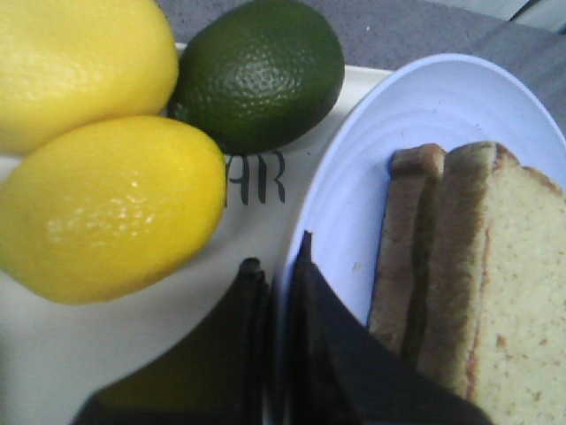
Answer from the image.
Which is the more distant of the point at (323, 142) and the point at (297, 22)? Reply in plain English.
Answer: The point at (323, 142), by depth.
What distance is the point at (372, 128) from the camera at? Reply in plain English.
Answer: It's roughly 0.181 metres from the lens.
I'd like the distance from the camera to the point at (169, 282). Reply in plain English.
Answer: 0.182 metres or so.
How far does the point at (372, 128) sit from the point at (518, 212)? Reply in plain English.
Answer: Close to 0.063 metres.
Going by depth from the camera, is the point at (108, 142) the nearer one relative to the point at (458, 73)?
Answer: Yes.
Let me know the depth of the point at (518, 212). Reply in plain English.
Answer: Approximately 0.159 metres.
